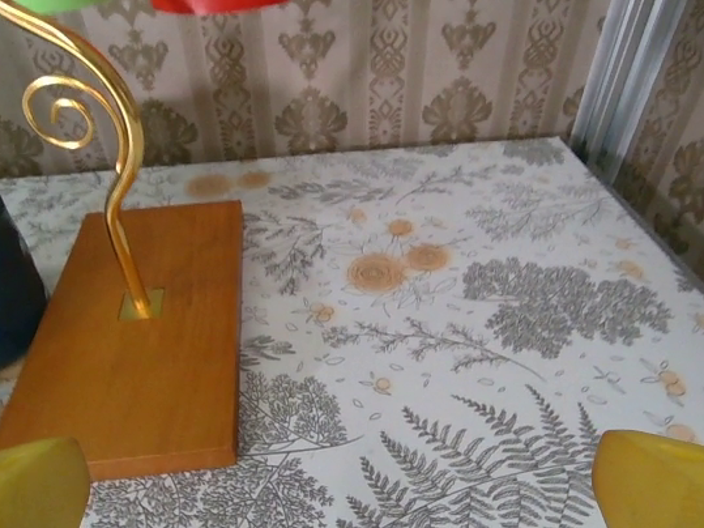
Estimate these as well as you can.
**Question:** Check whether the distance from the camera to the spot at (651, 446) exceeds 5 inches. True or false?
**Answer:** False

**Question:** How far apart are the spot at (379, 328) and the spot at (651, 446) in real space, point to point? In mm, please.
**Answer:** ~244 millimeters

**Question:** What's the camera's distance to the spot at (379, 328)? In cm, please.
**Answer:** ~32.4 centimeters

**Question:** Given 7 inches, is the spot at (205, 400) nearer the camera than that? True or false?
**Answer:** False

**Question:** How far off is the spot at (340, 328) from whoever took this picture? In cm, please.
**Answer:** ~32.4 centimeters

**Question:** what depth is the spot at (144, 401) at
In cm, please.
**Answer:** ~26.2 centimeters

